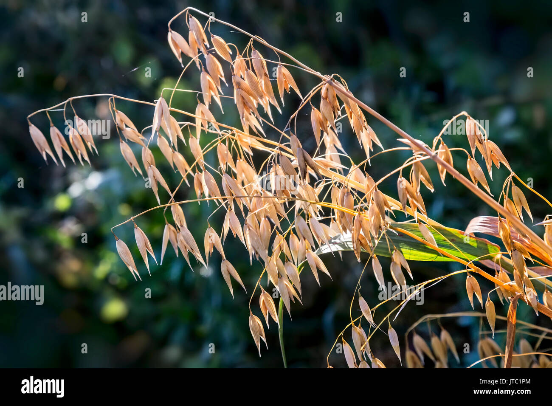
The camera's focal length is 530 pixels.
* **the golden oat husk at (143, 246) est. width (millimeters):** 6
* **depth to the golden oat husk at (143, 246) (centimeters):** 23
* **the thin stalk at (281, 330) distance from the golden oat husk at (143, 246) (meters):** 0.07
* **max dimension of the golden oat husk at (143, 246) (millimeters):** 24
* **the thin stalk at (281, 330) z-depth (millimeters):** 218
